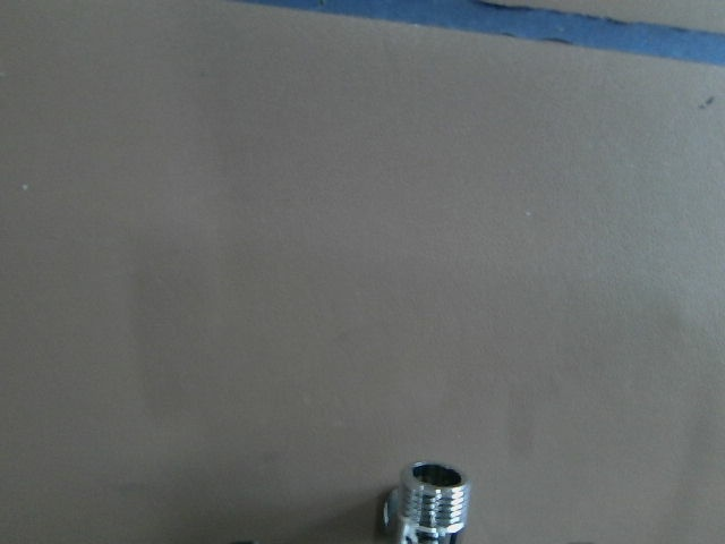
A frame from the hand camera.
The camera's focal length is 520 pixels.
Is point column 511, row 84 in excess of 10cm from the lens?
Yes

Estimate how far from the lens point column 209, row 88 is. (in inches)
Roughly 6.9in

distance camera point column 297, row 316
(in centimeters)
Roughly 18.3cm

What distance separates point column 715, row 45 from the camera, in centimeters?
Roughly 17.7cm

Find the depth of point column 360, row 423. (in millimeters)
Roughly 187mm

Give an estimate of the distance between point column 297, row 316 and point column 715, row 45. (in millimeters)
Roughly 171mm

